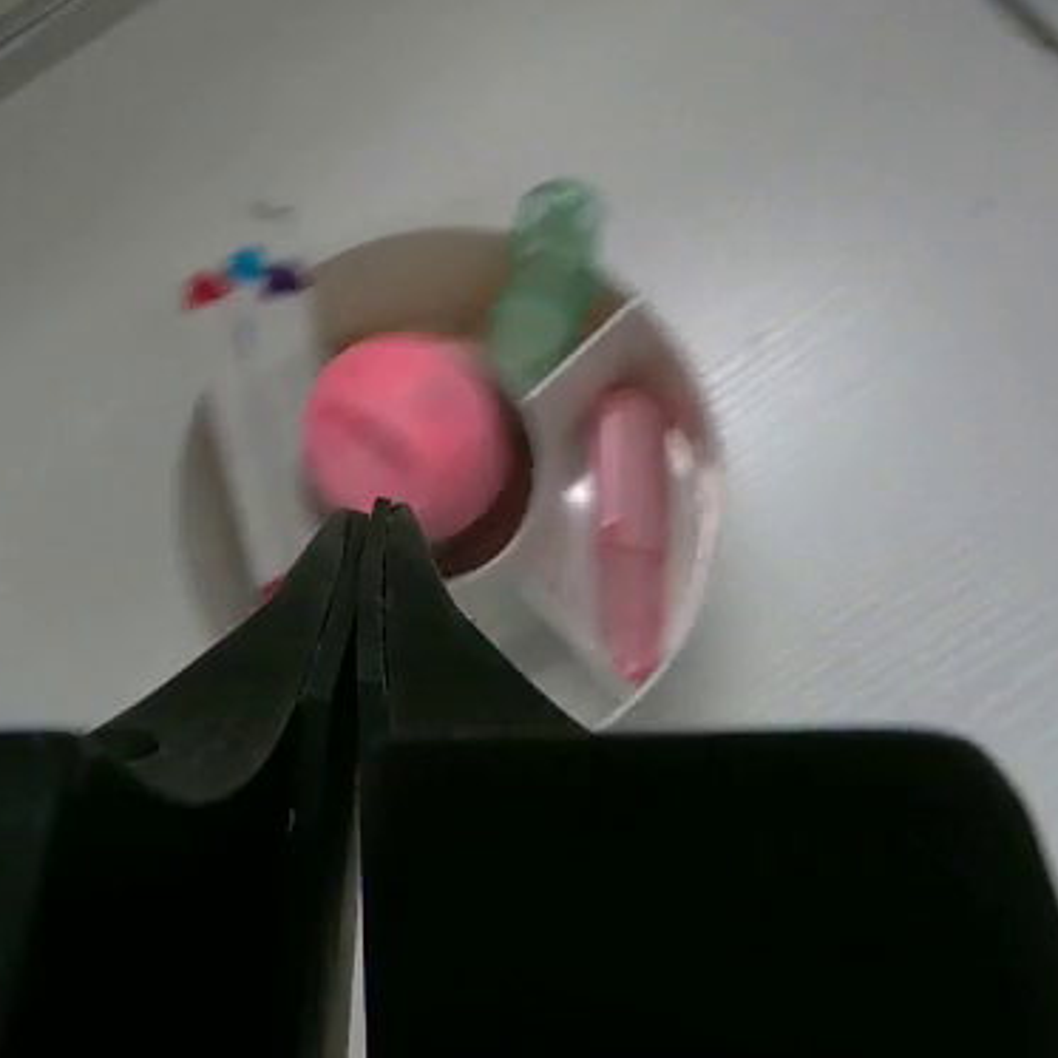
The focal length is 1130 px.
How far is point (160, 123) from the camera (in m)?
0.453
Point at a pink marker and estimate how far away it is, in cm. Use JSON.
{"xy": [625, 421], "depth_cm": 29.3}
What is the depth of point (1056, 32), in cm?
40.7
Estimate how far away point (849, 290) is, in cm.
38.1
